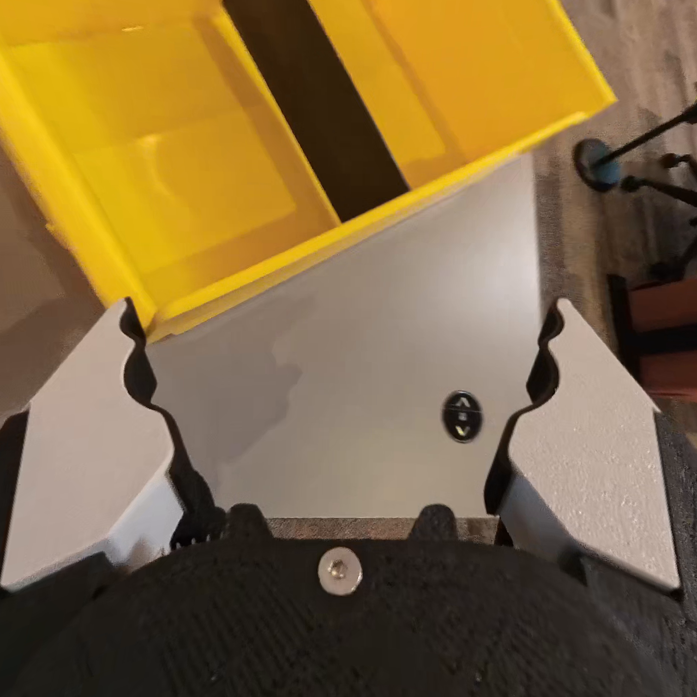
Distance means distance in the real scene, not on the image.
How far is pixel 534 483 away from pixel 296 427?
0.167m

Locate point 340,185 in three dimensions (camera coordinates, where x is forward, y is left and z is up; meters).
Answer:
(0.221, 0.005, 0.102)

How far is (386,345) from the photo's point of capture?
25.0cm

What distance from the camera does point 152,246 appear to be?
20.2 centimetres

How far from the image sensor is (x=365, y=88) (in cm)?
26.6

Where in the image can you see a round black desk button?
(462,416)

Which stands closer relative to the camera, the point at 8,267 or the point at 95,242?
the point at 95,242

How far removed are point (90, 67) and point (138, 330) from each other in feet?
0.657

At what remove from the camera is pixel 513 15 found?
0.719 ft

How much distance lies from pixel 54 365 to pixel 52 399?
0.415ft

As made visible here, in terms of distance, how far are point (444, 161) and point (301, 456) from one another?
244mm

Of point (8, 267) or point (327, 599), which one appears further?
point (8, 267)

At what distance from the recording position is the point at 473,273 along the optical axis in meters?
0.286

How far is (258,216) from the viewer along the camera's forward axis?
22.6 cm

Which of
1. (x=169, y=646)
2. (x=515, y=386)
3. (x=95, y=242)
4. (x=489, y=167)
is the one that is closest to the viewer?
(x=169, y=646)

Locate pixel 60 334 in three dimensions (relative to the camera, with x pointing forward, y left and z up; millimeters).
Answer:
(184, 144, 8)

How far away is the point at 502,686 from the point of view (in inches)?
1.77

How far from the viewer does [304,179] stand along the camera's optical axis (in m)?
0.240
